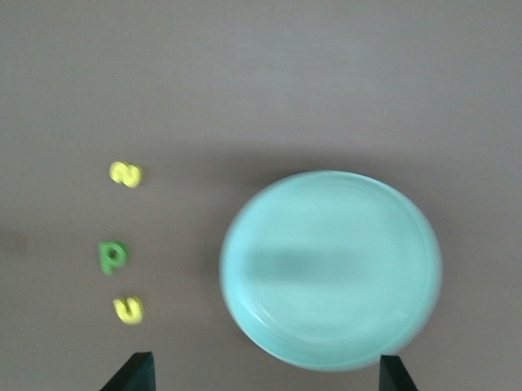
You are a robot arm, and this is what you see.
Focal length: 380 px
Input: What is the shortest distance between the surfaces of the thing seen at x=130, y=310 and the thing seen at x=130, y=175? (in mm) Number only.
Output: 112
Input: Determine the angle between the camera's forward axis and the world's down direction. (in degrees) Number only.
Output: 13
